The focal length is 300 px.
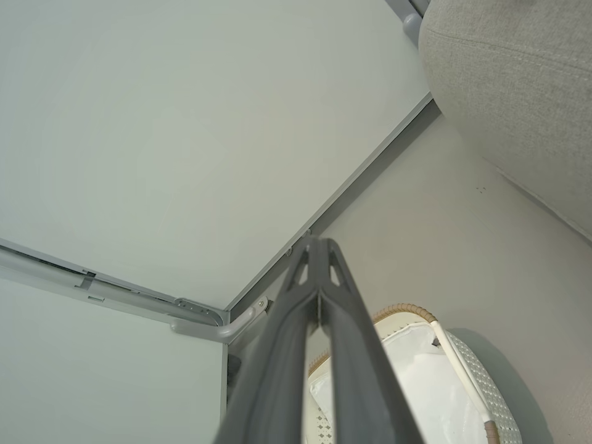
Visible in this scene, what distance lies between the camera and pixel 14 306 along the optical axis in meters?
0.645

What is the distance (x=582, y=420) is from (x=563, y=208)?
0.254m

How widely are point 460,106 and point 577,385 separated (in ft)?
1.196

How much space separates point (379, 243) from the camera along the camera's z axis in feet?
2.308

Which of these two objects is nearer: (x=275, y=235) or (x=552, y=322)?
(x=552, y=322)

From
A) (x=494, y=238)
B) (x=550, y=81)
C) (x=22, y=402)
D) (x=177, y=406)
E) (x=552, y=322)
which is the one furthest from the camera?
(x=177, y=406)

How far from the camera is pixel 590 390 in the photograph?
327mm

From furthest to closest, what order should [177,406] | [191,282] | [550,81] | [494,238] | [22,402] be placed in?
[191,282] → [177,406] → [22,402] → [494,238] → [550,81]

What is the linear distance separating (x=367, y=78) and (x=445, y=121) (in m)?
0.223

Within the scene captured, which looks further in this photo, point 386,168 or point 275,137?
point 386,168

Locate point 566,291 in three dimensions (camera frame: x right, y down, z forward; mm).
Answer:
(366, 95, 385)

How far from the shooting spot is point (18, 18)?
49.3 centimetres

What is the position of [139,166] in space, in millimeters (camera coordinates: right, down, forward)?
(-355, -126, 698)

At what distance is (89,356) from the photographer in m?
0.676

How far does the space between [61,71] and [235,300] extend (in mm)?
746

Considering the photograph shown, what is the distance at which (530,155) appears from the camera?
261 millimetres

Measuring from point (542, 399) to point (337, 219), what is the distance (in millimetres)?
602

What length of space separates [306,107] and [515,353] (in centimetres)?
58.3

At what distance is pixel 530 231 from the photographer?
0.455 m

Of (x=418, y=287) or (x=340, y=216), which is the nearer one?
(x=418, y=287)

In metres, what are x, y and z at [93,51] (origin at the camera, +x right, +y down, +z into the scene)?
(-0.368, -0.310, 0.548)

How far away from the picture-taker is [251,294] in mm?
1075

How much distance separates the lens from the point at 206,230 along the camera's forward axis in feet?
2.717
